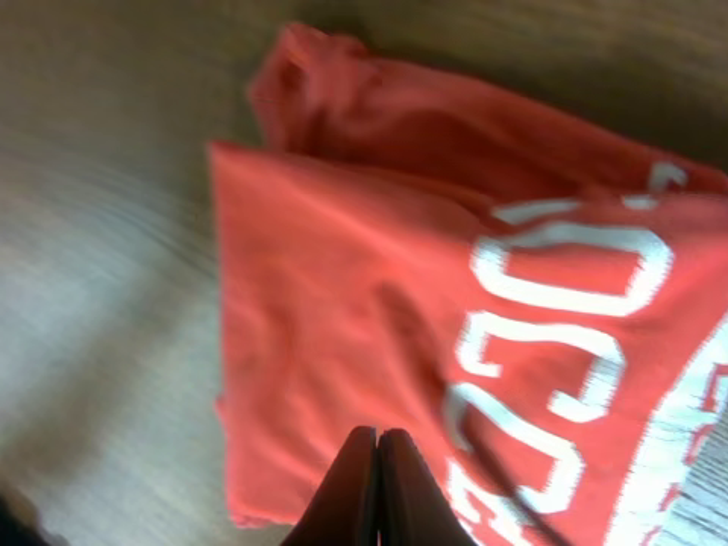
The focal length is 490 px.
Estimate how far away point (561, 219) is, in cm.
15.6
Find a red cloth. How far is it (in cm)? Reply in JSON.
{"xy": [495, 267], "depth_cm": 15.9}
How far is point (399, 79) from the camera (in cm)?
20.5
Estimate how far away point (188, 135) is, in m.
0.272
